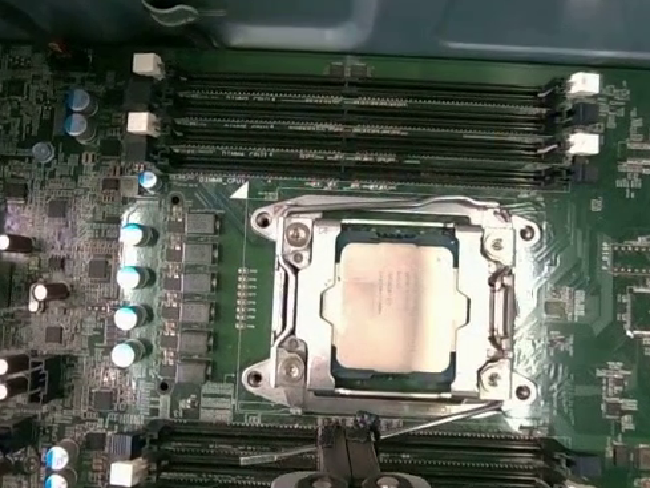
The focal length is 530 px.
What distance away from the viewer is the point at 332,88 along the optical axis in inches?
7.43

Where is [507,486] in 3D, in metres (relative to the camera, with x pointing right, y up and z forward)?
(0.063, -0.084, 0.183)

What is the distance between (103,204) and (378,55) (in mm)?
116

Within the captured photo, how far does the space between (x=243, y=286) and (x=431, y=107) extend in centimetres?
9.4

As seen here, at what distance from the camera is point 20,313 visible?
18.7cm

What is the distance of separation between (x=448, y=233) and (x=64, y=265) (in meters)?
0.138

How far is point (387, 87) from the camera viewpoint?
191mm

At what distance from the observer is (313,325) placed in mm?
182

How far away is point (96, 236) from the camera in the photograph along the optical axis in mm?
189

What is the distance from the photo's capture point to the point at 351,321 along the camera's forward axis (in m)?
0.181

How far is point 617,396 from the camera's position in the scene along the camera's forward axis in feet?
0.620

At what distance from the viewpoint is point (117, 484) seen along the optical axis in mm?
168

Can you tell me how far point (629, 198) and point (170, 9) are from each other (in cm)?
17.4

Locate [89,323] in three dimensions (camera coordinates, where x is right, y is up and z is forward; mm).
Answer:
(-85, -29, 187)

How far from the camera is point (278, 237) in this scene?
0.185 m

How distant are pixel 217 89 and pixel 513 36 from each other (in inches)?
4.14

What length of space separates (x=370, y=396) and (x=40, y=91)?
0.164 metres

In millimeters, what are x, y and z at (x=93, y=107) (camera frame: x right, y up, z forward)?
(-84, 50, 188)
